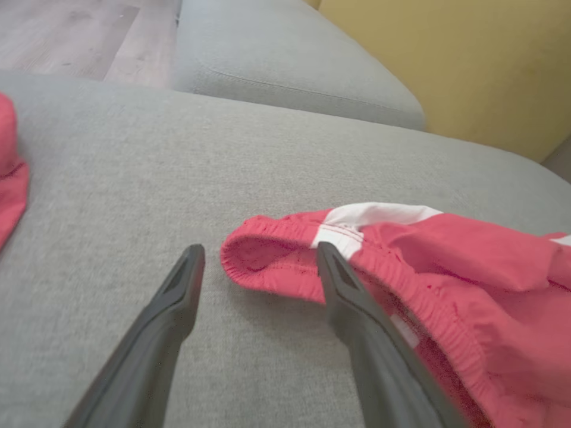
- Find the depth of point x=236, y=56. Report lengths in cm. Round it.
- The depth of point x=236, y=56 is 55 centimetres.
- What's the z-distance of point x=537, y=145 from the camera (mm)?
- Measured from the camera, point x=537, y=145 is 716 millimetres away.
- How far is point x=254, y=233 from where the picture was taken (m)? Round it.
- From where the picture was taken, point x=254, y=233 is about 0.15 metres away.
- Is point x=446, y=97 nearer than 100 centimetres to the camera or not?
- Yes
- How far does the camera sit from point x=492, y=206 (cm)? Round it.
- From the viewpoint of this photo, point x=492, y=206 is 32 centimetres away.
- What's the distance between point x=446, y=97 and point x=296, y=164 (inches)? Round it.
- distance from point x=446, y=97 to point x=296, y=164 is roughly 24 inches
